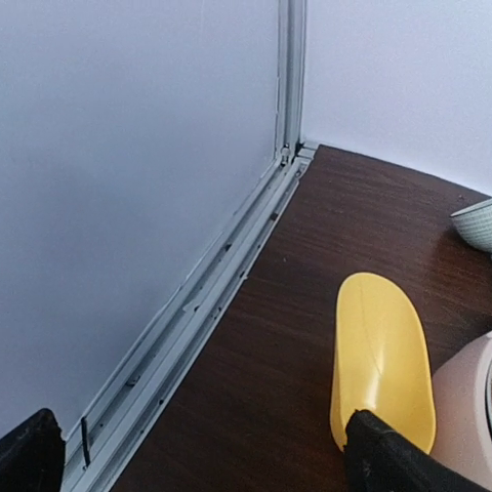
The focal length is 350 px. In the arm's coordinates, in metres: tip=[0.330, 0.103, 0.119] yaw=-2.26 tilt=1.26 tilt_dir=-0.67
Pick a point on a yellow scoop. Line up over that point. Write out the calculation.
Yellow scoop: pixel (381, 373)
Where the gripper would land: (214, 490)
Offset right in the image: about 0.091 m
Offset up in the image: about 0.045 m
Image right, in the arm's axes = (cos(yaw), sin(yaw)) = (cos(-2.26), sin(-2.26)) = (-0.636, -0.772)
Image up, in the arm's axes = (-sin(yaw), cos(yaw)) = (0.772, -0.636)
Move = offset right * image right + offset up * image up = 0.091 * (-0.636, -0.772) + 0.045 * (0.772, -0.636) = (-0.023, -0.099) m
Goal = tip + move = (0.330, 0.103) + (-0.023, -0.099) = (0.307, 0.004) m
Distance to move = sqrt((-0.023)^2 + (-0.099)^2) = 0.102 m
Lined up before the move (within 0.02 m)? 0.102 >= 0.02, so no
